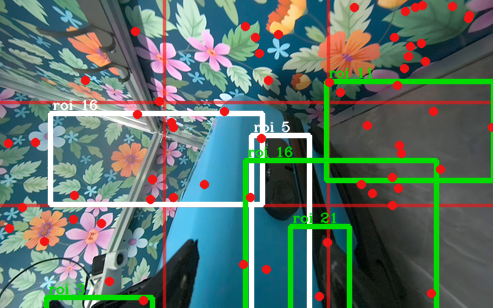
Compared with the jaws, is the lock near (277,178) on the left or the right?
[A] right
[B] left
A
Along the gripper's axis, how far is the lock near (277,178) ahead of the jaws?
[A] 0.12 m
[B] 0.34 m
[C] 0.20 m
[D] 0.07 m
D
